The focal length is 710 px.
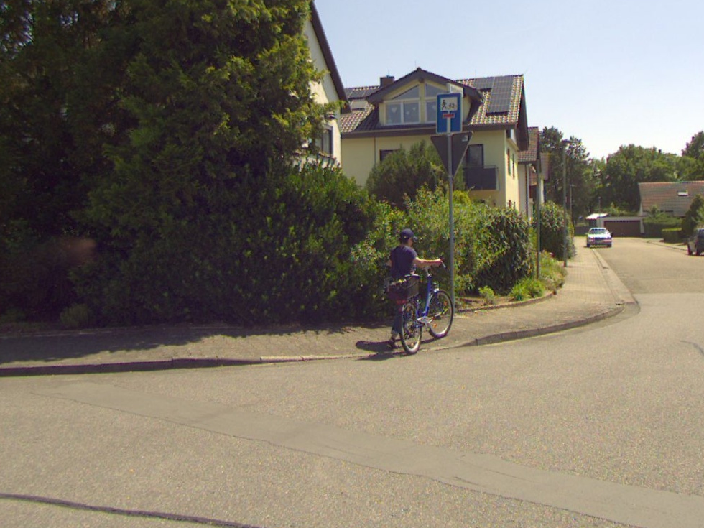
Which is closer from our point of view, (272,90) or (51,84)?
(272,90)

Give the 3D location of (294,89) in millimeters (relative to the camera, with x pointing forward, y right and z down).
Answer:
(10550, -885, -2543)

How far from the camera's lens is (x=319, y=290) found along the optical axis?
34.1ft

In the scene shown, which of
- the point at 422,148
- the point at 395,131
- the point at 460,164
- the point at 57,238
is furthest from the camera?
the point at 395,131

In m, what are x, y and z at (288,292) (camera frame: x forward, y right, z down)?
(10.21, -0.92, 0.38)

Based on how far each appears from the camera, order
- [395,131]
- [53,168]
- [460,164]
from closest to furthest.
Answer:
[53,168] → [460,164] → [395,131]

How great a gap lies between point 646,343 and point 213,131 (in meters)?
6.19

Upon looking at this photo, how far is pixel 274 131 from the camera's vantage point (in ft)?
34.4

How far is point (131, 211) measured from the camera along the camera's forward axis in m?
9.67

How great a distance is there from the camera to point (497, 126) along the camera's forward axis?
36.6 metres

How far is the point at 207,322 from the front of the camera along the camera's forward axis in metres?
9.88

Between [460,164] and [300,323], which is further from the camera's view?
[460,164]

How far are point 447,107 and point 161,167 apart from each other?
4758mm

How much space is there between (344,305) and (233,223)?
2.08m

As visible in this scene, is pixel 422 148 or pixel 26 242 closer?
pixel 26 242

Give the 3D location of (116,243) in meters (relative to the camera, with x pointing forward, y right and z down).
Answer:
(10.75, -3.61, -0.30)

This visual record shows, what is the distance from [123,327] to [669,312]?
28.8 ft

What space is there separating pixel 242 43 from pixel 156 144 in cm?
206

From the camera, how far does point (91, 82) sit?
10.0 meters

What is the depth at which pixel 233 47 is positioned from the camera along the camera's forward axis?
10369mm

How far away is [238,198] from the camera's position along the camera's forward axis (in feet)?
32.6

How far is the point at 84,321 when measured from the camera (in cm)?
979

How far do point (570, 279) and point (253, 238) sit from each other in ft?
39.7
